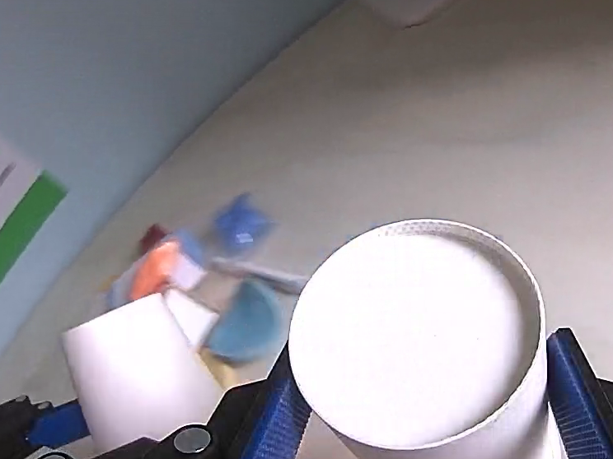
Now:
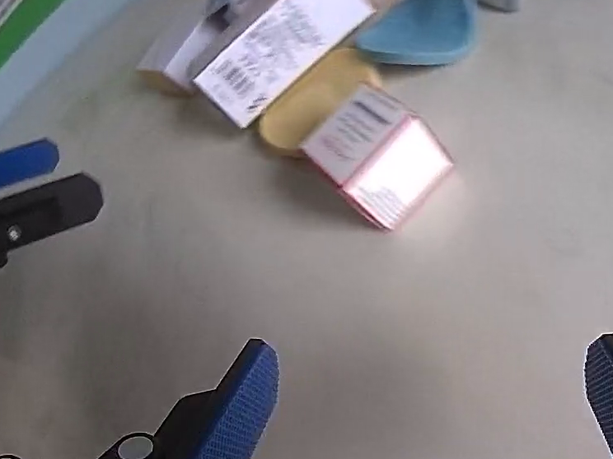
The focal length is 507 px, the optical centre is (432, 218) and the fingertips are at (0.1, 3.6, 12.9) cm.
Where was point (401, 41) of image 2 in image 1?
[238, 339]
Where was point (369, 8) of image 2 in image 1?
[210, 313]
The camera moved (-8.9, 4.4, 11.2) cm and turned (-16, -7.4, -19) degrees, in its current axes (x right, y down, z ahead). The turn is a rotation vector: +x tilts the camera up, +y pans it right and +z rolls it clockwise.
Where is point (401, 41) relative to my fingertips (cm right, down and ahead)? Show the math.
In image 1: (238, 339)
Lens distortion: too large to triangulate
Estimated depth ≈ 27.0 cm
Right of the camera ≈ -1.7 cm
Down from the camera ≈ -9.9 cm
From the fingertips = (right, down, depth) - fingertips = (-1.7, -9.9, 27.0) - (0.1, 3.6, 12.9) = (-1.8, -13.5, 14.1) cm
Between the fingers? no
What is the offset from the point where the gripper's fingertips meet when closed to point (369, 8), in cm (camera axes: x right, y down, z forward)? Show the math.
In image 1: (210, 313)
Lens distortion: too large to triangulate
Estimated depth ≈ 29.3 cm
Right of the camera ≈ -3.9 cm
Down from the camera ≈ -13.0 cm
From the fingertips = (right, down, depth) - fingertips = (-3.9, -13.0, 29.3) - (0.1, 3.6, 12.9) = (-4.0, -16.6, 16.4) cm
Between the fingers? no
